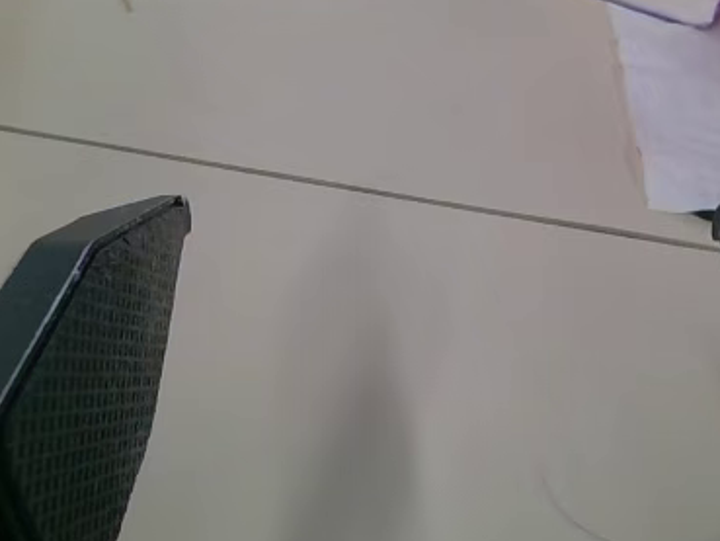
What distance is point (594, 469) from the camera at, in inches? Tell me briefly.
Its depth is about 6.2 inches.

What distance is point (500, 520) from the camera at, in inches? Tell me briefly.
Its depth is about 5.9 inches.

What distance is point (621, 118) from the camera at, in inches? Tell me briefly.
Its depth is about 10.6 inches.

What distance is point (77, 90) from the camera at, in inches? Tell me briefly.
Its depth is about 9.6 inches.

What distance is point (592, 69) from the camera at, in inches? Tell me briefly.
Its depth is about 11.7 inches.

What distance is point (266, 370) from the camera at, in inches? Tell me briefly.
Its depth is about 6.6 inches.

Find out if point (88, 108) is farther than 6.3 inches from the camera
Yes

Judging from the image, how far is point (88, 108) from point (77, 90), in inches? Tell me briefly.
About 0.5 inches, straight-line.

